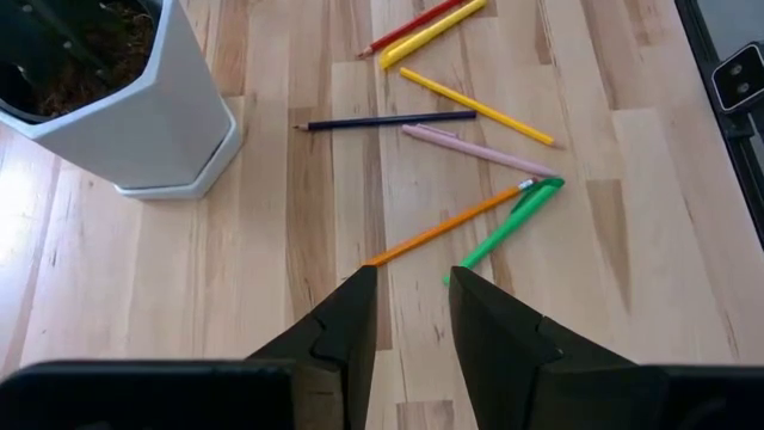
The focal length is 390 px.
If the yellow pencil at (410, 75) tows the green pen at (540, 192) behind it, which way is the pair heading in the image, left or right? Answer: Left.
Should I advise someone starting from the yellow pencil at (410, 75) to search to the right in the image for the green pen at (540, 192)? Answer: Yes.
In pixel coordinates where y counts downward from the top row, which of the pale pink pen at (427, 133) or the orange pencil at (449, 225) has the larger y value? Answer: The orange pencil.
